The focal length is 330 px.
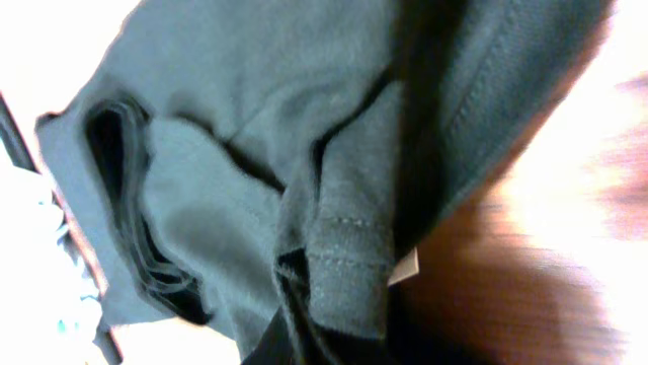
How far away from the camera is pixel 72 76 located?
286 mm

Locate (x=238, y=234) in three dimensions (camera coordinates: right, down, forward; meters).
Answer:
(-0.046, 0.030, 0.182)

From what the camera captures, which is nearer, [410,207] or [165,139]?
[410,207]

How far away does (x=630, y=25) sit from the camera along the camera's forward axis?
2.85 inches

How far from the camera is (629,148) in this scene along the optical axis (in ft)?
0.259

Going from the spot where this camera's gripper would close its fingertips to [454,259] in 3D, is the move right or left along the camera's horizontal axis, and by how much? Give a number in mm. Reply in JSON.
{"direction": "right", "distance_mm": 48}

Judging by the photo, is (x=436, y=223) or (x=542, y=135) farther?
(x=436, y=223)

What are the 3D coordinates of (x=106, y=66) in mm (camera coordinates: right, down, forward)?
(-156, -84, 238)

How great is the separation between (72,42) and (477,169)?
31.9 centimetres

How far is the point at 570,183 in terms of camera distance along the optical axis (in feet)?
0.291

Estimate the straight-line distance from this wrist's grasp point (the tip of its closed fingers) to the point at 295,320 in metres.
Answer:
0.028

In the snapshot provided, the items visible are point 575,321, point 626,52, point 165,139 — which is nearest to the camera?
point 626,52

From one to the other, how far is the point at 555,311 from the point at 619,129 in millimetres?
58

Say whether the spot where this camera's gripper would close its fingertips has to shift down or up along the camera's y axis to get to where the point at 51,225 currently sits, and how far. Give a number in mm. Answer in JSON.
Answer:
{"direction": "down", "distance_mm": 32}

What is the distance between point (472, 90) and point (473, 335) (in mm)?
89

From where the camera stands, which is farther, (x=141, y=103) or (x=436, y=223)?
(x=141, y=103)

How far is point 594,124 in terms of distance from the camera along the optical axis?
0.267 feet

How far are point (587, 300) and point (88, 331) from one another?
2.264 feet

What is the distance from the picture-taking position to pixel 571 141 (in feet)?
0.281

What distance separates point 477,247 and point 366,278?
51mm

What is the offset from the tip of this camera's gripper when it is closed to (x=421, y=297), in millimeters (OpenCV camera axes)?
(41, 12, 36)

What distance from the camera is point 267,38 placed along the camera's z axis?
143 mm

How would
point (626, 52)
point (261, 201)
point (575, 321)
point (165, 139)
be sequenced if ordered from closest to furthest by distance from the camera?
point (626, 52)
point (575, 321)
point (261, 201)
point (165, 139)

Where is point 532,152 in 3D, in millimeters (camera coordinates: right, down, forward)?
(60, -8, 93)

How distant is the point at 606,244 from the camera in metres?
0.088

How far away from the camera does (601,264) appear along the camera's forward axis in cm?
9.0
